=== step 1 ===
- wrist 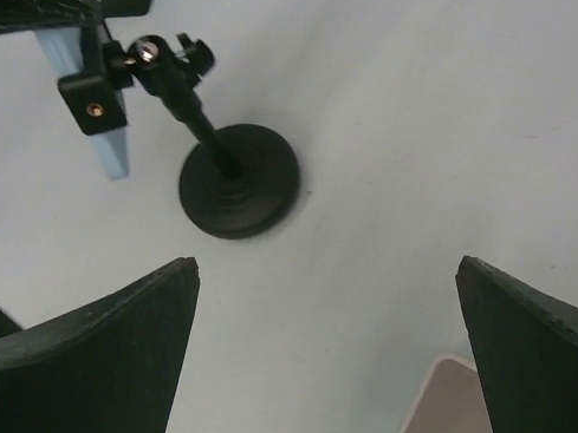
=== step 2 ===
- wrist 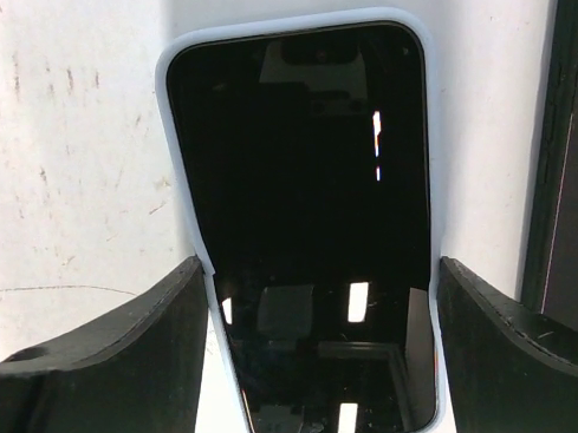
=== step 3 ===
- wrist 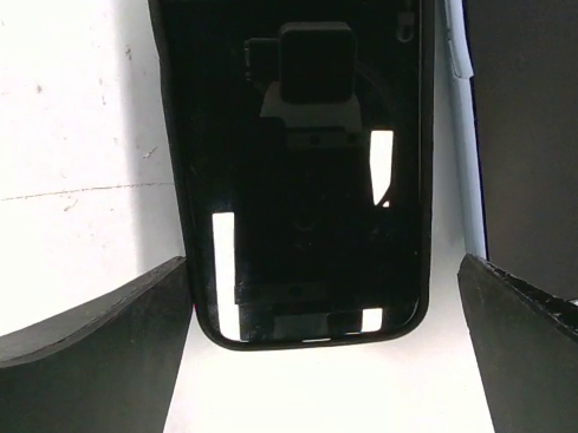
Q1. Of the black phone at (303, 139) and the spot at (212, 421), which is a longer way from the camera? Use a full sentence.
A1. As for the black phone at (303, 139) and the spot at (212, 421), the farther away is the spot at (212, 421).

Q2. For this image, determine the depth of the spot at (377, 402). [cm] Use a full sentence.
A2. The spot at (377, 402) appears at a camera distance of 17.1 cm.

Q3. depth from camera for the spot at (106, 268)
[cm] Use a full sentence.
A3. The spot at (106, 268) is at a depth of 15.6 cm.

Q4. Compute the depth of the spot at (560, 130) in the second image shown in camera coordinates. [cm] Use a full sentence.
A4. Measured from the camera, the spot at (560, 130) in the second image shown is 12.9 cm away.

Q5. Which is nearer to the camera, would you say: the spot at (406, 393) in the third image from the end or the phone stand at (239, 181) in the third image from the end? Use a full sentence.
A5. When the spot at (406, 393) in the third image from the end and the phone stand at (239, 181) in the third image from the end are compared by distance to the camera, the closer is the spot at (406, 393) in the third image from the end.

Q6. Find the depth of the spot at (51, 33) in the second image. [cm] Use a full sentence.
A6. The estimated depth of the spot at (51, 33) in the second image from the camera is 13.0 cm.

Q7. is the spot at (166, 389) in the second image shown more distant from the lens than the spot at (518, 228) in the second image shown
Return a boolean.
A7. false

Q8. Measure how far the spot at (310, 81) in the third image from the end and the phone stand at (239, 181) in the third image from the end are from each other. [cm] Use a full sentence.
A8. The estimated distance from the phone stand at (239, 181) in the third image from the end to the spot at (310, 81) in the third image from the end is 14.5 cm.

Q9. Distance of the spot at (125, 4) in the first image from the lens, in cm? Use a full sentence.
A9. The estimated depth of the spot at (125, 4) in the first image from the camera is 59.1 cm.

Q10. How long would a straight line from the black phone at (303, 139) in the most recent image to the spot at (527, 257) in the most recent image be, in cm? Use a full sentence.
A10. As the crow flies, the black phone at (303, 139) in the most recent image to the spot at (527, 257) in the most recent image is 8.2 cm.

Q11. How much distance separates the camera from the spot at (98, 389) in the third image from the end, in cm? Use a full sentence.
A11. The depth of the spot at (98, 389) in the third image from the end is 9.1 cm.

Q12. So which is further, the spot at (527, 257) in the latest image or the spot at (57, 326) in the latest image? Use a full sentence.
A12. Measured from the camera, the farther of the spot at (527, 257) in the latest image and the spot at (57, 326) in the latest image is the spot at (527, 257) in the latest image.

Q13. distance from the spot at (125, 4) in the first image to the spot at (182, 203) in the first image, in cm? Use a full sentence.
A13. A straight line from the spot at (125, 4) in the first image to the spot at (182, 203) in the first image would be 31.6 cm long.

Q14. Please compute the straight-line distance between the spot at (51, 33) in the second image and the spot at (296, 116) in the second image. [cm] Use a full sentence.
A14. The estimated distance from the spot at (296, 116) in the second image to the spot at (51, 33) in the second image is 7.0 cm.

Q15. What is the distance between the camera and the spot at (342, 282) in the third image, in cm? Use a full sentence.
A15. The depth of the spot at (342, 282) in the third image is 14.7 cm.

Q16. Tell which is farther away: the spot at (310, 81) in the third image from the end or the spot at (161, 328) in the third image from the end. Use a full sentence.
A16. Between the spot at (161, 328) in the third image from the end and the spot at (310, 81) in the third image from the end, the one that lies farther from the camera is the spot at (310, 81) in the third image from the end.

